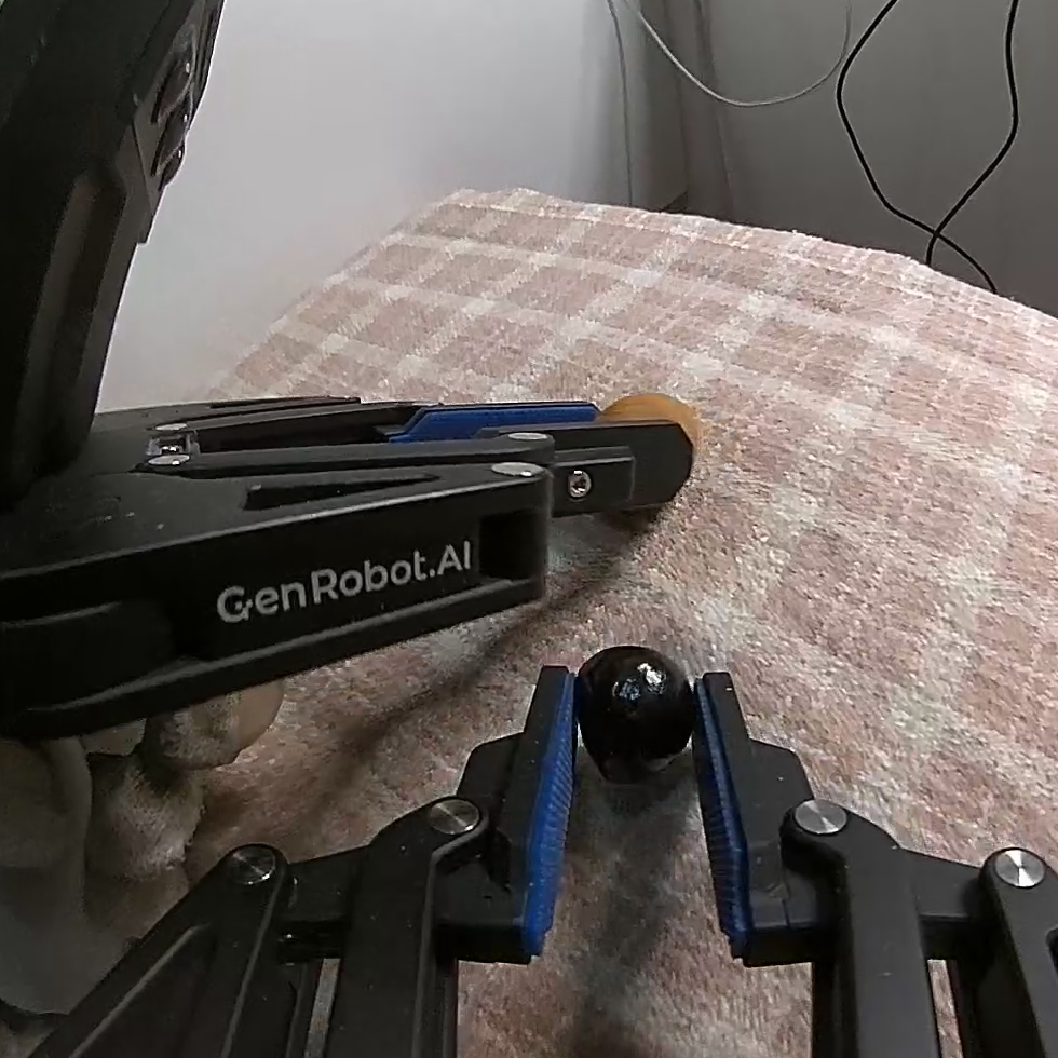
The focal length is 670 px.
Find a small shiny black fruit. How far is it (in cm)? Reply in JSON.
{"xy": [634, 710], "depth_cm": 11.1}
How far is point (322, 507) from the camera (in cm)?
6.5
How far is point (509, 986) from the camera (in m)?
0.102
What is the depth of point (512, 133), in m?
0.380
